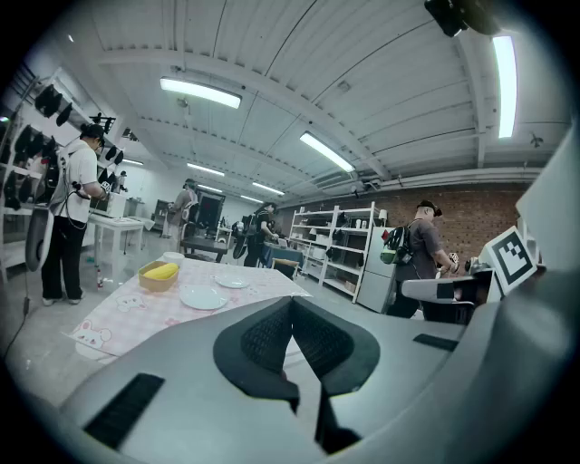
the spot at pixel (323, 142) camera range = 2.04m.
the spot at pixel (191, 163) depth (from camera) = 3.70m.
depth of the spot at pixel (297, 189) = 5.62m.
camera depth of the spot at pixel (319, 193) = 5.42m.
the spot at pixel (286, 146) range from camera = 2.92m.
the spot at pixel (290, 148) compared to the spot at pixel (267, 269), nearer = The spot at pixel (267, 269).
